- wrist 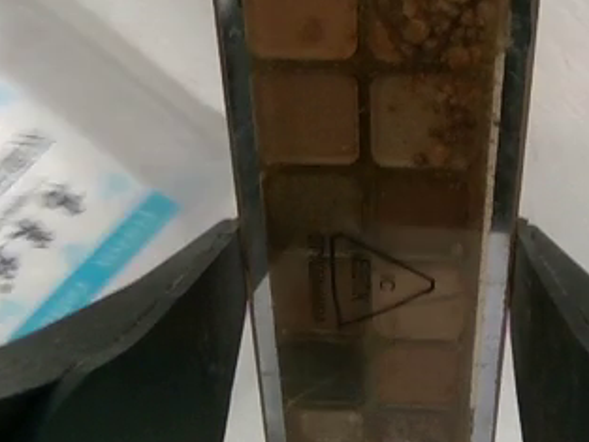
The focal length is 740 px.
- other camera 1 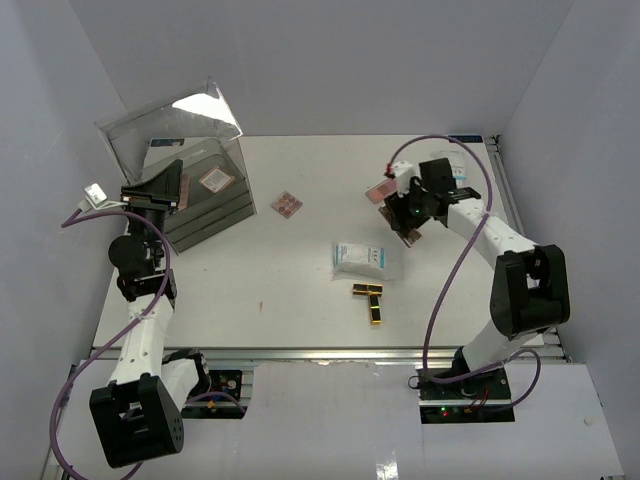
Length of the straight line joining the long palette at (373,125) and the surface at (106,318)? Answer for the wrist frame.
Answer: 52 mm
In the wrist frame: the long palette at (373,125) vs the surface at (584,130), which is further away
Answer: The surface at (584,130)
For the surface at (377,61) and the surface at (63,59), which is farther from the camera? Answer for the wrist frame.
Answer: The surface at (63,59)
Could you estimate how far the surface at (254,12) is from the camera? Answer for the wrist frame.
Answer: 115 mm
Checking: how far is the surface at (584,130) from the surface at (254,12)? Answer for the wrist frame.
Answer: 151 mm
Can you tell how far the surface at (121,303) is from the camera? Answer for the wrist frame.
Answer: 103 mm
